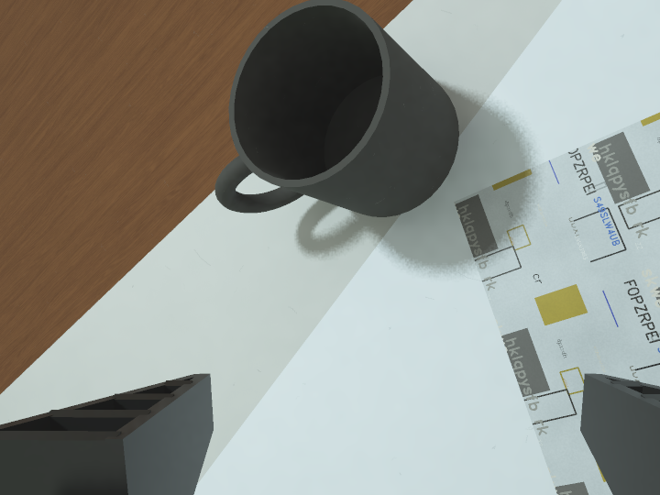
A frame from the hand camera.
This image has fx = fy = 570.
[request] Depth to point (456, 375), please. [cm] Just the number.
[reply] 26.9
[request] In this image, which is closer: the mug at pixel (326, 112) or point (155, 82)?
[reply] mug at pixel (326, 112)
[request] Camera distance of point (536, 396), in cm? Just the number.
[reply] 25.0
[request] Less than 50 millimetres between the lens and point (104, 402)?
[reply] no
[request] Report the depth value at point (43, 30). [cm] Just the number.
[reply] 194.3
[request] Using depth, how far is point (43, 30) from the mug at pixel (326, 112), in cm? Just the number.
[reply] 201.2
